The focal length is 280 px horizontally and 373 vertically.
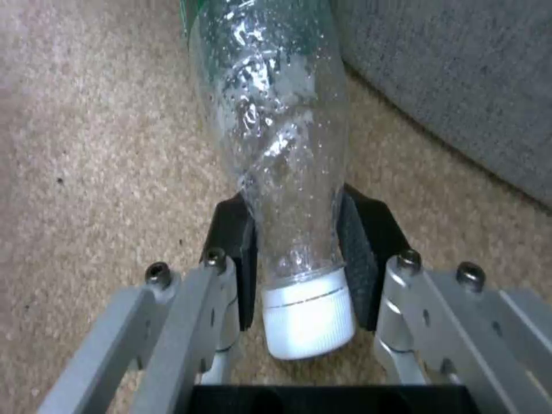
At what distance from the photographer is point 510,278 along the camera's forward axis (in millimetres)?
131

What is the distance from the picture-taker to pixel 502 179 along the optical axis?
144 mm

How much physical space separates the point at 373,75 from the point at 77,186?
16.7cm

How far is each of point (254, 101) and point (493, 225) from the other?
0.416ft

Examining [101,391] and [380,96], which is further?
[380,96]

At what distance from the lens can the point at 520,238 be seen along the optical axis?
0.446 feet

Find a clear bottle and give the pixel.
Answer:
(276, 131)

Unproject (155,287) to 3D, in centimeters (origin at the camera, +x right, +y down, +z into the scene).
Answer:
(-3.4, 1.7, 7.9)

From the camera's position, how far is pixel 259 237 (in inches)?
4.26

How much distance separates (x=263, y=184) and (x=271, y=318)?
0.038m

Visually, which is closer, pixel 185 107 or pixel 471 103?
pixel 471 103

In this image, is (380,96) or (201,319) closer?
(201,319)

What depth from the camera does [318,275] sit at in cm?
10.4

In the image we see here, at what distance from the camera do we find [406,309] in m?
0.081

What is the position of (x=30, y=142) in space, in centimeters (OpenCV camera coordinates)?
(-14.4, -2.9, 16.3)

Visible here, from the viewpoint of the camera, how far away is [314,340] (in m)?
0.100

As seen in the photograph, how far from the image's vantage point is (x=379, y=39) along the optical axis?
133mm
